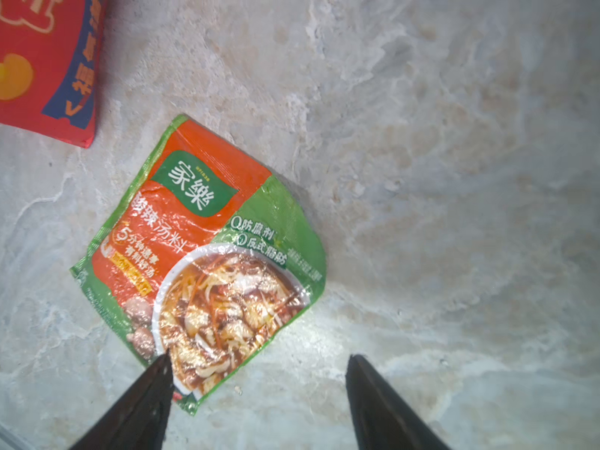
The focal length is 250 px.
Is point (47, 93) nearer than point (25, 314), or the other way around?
point (47, 93)

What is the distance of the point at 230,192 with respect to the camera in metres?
0.141

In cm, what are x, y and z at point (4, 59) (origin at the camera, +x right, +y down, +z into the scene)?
(-12.4, -6.6, 8.8)

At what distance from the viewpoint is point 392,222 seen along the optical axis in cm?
14.2

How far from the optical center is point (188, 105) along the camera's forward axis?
14.2 cm

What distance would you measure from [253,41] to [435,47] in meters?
0.090

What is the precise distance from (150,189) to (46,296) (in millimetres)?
131

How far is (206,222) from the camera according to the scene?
0.141 metres

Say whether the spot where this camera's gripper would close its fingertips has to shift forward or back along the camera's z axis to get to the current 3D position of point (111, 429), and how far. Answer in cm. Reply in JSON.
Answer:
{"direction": "back", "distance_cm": 4.2}

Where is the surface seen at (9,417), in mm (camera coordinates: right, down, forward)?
(-258, 162, 186)

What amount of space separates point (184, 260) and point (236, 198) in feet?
0.160

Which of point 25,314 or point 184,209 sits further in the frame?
point 25,314

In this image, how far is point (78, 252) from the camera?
0.527 feet

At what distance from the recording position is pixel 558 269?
0.139 meters

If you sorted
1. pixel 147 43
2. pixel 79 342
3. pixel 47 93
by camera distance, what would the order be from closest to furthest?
pixel 47 93, pixel 147 43, pixel 79 342

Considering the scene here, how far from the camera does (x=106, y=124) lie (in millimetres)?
147

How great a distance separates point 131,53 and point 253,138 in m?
0.092

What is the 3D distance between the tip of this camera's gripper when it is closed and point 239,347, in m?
0.065

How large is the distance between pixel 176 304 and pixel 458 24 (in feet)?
0.655

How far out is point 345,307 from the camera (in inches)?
5.89

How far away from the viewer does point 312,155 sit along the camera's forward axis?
14.1cm

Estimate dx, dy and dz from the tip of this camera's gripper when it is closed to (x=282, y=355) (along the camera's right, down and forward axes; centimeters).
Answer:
(0.4, 2.6, 6.4)

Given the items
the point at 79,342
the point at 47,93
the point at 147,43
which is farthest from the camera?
the point at 79,342

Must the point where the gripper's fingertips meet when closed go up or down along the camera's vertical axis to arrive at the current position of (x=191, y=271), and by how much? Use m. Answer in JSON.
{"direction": "up", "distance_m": 0.024}

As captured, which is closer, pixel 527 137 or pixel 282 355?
pixel 527 137

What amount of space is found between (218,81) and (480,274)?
168mm

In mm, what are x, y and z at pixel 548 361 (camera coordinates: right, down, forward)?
(119, 62, 145)
